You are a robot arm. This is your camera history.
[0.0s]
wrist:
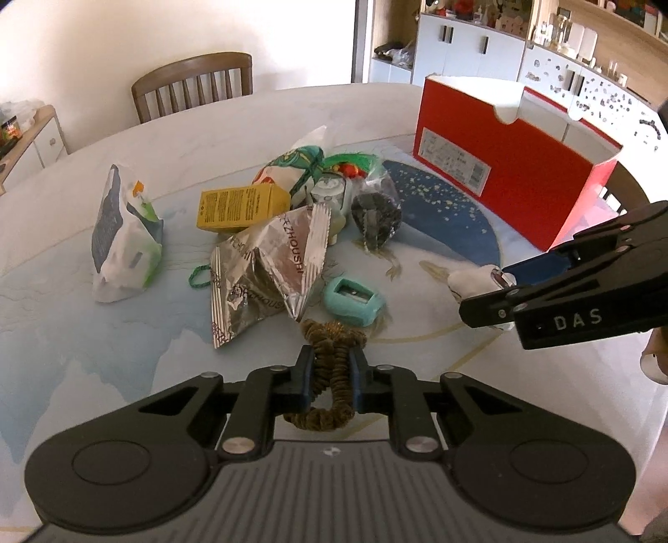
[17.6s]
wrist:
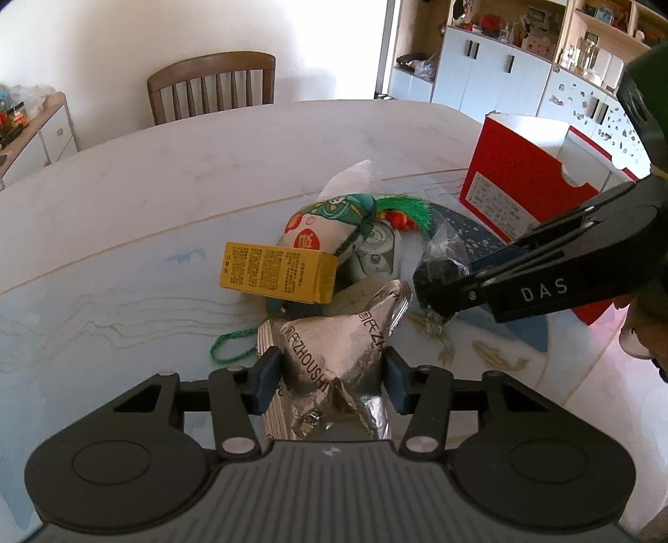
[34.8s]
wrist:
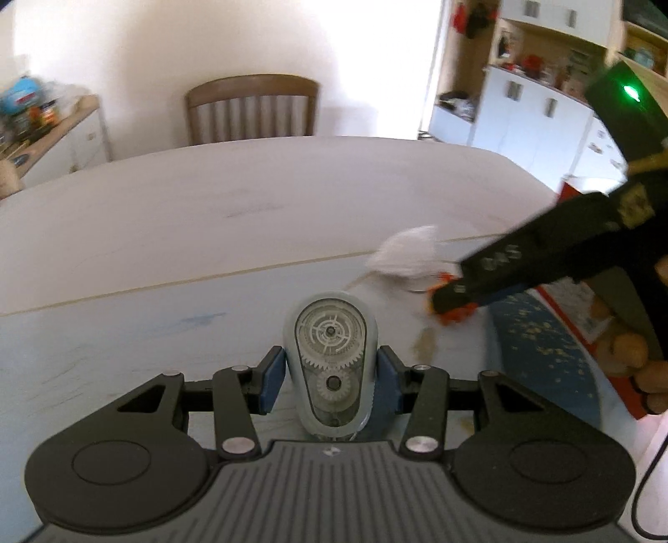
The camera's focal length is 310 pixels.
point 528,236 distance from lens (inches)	4
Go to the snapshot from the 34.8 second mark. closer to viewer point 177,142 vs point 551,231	point 551,231
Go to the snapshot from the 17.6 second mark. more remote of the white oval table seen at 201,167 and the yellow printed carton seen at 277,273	white oval table
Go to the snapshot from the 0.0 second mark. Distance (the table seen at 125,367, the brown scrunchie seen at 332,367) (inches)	6
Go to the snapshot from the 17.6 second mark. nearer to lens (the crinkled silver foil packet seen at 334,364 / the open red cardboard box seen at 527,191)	crinkled silver foil packet
